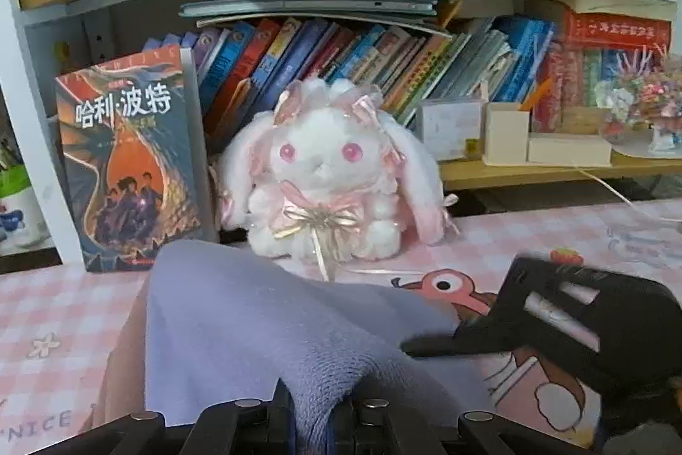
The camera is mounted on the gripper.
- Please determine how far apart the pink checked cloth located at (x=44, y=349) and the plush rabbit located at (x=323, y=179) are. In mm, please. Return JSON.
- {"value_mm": 319}
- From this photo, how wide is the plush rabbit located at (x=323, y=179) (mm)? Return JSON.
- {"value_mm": 211}
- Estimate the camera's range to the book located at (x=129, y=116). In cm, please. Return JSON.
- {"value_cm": 43.9}
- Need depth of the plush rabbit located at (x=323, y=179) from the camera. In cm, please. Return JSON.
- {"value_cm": 43.4}
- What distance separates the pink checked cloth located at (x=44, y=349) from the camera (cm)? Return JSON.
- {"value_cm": 40.9}
